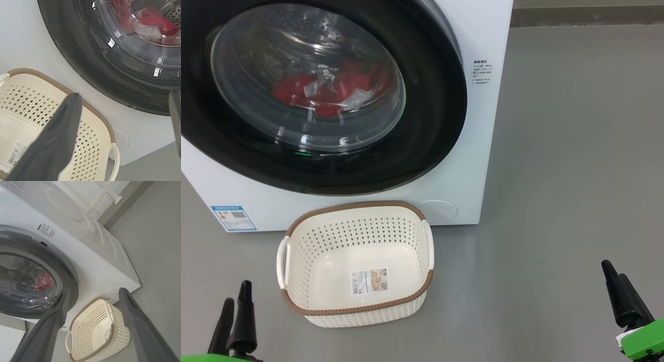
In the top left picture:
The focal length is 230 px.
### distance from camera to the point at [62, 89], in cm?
51.7

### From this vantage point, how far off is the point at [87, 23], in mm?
389

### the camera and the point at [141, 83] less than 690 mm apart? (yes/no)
Yes.

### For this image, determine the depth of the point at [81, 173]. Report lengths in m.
0.545

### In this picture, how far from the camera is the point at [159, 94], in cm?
41.9

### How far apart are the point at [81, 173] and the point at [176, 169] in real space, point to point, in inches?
18.6

